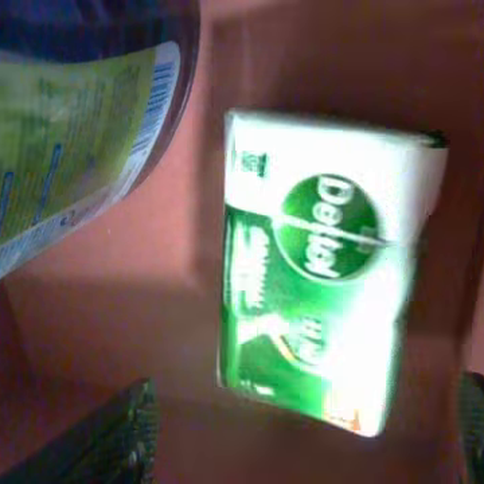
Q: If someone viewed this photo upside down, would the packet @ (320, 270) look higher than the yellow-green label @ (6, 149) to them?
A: yes
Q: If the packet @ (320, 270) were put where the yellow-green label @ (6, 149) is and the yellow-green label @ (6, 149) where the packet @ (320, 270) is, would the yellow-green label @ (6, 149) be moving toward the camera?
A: no
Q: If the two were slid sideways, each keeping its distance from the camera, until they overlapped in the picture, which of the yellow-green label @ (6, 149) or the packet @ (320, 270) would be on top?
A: the yellow-green label
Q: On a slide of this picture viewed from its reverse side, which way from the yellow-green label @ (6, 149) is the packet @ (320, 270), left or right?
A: left
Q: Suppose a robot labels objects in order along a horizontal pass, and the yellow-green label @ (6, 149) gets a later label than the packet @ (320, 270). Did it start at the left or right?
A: right
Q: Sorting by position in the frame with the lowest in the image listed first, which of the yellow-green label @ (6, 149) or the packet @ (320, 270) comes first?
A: the packet
